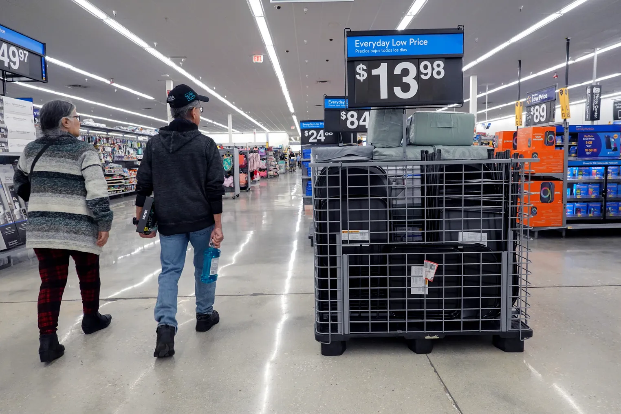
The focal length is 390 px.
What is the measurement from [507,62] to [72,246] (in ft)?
47.2

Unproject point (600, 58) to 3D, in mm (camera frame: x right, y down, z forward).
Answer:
(9421, -4833, 12578)

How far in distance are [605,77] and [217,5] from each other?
1567 cm

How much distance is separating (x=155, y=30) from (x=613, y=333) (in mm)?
10508

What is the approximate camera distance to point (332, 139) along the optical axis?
7.45m

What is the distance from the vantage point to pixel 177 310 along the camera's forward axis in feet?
9.66

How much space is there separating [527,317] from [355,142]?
5.14 meters

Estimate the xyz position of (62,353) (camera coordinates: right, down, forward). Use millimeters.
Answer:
(-1440, 850, 2248)

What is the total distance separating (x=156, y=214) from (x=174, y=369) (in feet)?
2.85

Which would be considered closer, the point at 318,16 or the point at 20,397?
the point at 20,397

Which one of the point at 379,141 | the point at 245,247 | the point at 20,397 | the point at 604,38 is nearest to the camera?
the point at 20,397

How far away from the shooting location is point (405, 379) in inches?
74.5

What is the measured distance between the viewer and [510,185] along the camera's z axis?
2020mm

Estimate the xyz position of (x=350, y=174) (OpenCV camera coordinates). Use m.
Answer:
(0.21, -0.18, 2.07)

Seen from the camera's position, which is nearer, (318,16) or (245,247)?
(245,247)

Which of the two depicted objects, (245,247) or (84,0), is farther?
(84,0)

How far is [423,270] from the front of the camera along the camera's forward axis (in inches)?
82.7

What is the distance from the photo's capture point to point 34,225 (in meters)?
2.18

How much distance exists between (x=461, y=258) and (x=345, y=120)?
4037 millimetres

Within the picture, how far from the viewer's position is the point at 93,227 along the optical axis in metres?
2.34

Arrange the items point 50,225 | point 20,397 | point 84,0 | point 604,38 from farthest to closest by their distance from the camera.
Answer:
point 604,38 > point 84,0 > point 50,225 > point 20,397

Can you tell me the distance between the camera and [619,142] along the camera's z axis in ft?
18.4

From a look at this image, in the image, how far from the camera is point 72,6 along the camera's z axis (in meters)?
8.02
